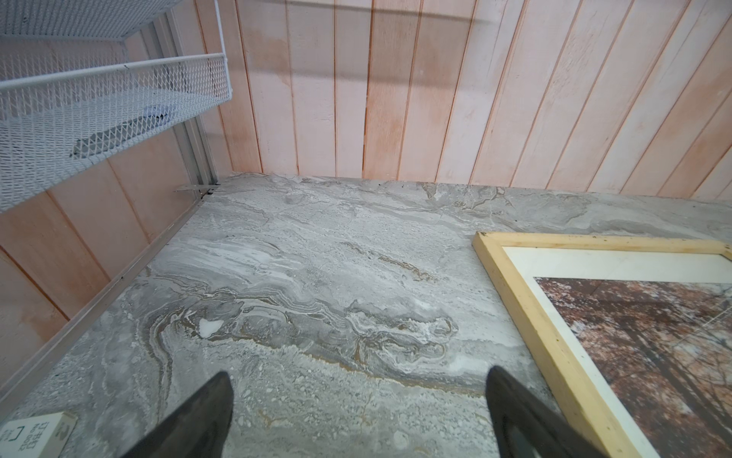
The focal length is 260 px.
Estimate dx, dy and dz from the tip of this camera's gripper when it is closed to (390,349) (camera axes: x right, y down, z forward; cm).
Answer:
(2.9, 4.1, 12.9)

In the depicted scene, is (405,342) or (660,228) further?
(660,228)

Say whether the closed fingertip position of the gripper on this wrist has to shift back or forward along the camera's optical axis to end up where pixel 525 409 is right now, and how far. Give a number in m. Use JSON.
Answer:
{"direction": "back", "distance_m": 0.022}

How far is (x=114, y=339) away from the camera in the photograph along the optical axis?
0.218 metres

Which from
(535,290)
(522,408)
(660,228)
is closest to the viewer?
(522,408)

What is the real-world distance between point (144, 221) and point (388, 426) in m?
0.395

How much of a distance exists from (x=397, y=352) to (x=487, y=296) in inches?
4.76

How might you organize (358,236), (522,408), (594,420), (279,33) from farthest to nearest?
(279,33)
(358,236)
(594,420)
(522,408)

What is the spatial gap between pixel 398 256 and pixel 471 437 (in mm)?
178

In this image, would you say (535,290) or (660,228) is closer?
(535,290)

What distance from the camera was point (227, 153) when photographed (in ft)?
1.521

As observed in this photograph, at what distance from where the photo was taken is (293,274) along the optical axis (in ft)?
0.931

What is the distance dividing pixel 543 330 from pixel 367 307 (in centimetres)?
15.5

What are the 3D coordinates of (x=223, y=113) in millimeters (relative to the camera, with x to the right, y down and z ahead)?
(-226, -190, 429)

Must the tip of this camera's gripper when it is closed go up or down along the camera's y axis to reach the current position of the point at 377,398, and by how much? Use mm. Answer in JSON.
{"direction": "down", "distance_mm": 63}

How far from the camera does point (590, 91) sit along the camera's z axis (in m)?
0.404

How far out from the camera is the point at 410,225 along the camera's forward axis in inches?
14.45

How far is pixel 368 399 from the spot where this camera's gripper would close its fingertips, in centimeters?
11.8

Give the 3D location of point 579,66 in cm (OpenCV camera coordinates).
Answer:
(33.5, -23.9, 38.8)

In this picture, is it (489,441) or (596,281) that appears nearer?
(489,441)

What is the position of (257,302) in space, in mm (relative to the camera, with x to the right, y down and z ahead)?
(-100, 61, 254)

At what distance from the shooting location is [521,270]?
0.951ft

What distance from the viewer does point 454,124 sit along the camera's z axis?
0.433 m

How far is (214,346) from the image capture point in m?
0.217

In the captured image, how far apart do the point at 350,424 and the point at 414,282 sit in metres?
0.146

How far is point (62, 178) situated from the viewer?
15.5 centimetres

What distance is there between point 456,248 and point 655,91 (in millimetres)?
413
